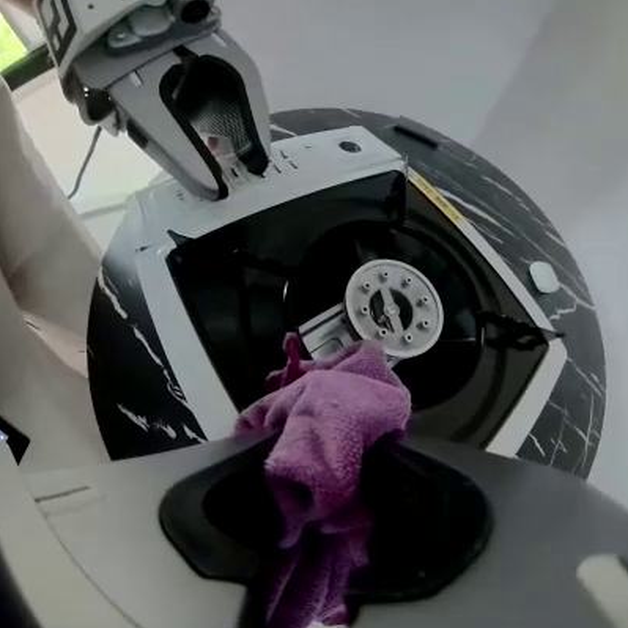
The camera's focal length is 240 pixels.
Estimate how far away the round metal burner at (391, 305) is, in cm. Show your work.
Physical span ≈ 6.7 cm
Edge pixels: (356, 271), (431, 345)
Apparent span = √((431 − 356)² + (345 − 271)²) = 105 px
Distance from the camera = focal length × physical span / apparent span = 240 × 6.7 / 105 = 15.3 cm
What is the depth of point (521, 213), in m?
0.375
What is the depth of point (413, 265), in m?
0.164
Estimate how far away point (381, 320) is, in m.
0.149
